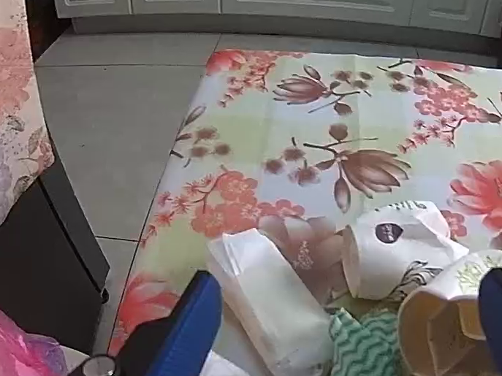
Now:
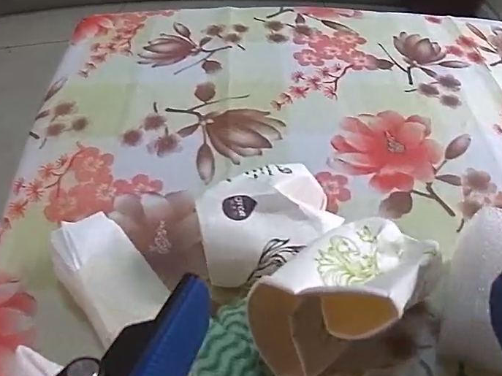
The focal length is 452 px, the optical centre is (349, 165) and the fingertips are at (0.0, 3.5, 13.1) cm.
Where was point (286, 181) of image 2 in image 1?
[423, 214]
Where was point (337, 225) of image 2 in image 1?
[465, 254]
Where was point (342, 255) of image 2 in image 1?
[474, 276]
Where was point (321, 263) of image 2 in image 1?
[461, 281]
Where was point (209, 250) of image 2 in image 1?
[360, 267]
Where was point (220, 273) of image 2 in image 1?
[368, 287]
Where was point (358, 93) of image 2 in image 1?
[472, 142]
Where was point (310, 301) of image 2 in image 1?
[450, 309]
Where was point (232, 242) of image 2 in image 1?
[382, 261]
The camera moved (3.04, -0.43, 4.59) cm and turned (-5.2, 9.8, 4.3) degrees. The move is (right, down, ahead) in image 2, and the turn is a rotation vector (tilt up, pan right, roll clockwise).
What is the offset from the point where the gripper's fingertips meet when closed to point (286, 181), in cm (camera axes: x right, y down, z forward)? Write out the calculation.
Same point in image 1: (423, 214)
Lens distortion: small
With the camera's turn undone = (423, 214) rotated by (5.2, -9.8, -4.3) degrees = (347, 170)
Parallax in x = 347 - 286 = 61 px
Pixels from centre = 347 - 349 = -2 px
Depth = (focal length * move right - pixels from centre * move ahead) / parallax = (452 * 3.04 - (-2) * 4.59) / 61 = (1374.08 - (-9.18)) / 61 = 1383.26 / 61 = 22.7 cm
Right of the camera = (x - centre x) * depth / focal length = (286 - 349) * 22.7 / 452 = -3.2 cm
Down from the camera = (y - centre y) * depth / focal length = (181 - 165) * 22.7 / 452 = 0.8 cm
From the fingertips = (right, down, depth) - fingertips = (-3.2, 0.8, 22.7) - (0.0, 3.5, 13.1) = (-3.2, -2.7, 9.6) cm
Is that point where the fingertips would close? no
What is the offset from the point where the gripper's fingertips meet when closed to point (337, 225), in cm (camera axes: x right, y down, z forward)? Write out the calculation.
Same point in image 1: (465, 254)
Lens distortion: too large to triangulate
Depth ~ 21.2 cm
Right of the camera = (x - centre x) * depth / focal length = (337 - 349) * 21.2 / 452 = -0.6 cm
Down from the camera = (y - centre y) * depth / focal length = (225 - 165) * 21.2 / 452 = 2.8 cm
From the fingertips = (right, down, depth) - fingertips = (-0.6, 2.8, 21.2) - (0.0, 3.5, 13.1) = (-0.6, -0.7, 8.1) cm
Is that point where the fingertips would close? no
